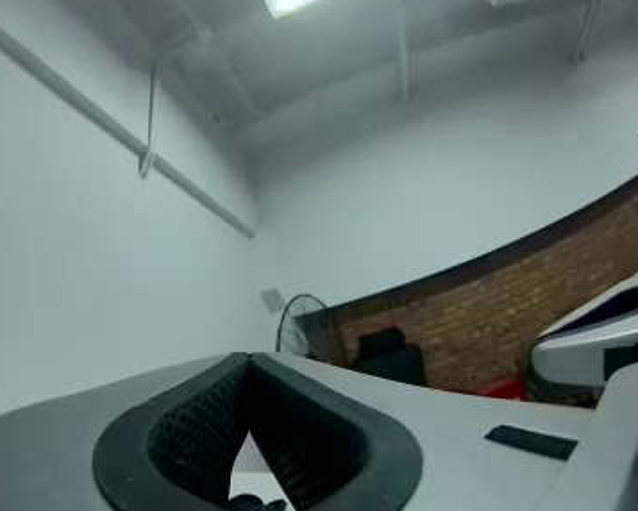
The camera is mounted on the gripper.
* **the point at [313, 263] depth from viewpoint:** 2.194 m
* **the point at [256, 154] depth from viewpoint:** 2.591 m
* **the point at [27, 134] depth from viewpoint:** 0.464 m
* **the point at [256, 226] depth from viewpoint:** 2.231 m
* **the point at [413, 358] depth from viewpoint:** 1.836 m
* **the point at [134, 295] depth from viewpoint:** 0.831 m
